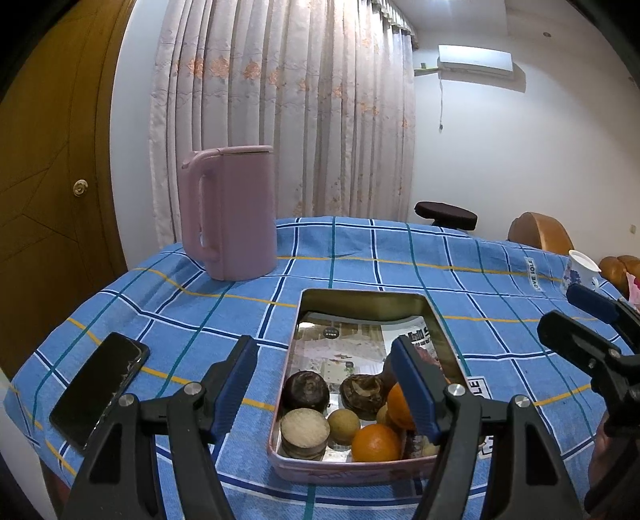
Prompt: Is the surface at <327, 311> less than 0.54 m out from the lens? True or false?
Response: true

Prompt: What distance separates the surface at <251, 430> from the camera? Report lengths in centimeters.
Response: 16.6 cm

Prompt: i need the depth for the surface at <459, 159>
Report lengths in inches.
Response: 82.5 in

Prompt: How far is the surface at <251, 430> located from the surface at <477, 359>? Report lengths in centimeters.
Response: 25.1 cm

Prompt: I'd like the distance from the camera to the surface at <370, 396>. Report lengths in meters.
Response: 0.180 m

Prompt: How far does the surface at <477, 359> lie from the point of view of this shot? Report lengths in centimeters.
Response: 23.6 cm

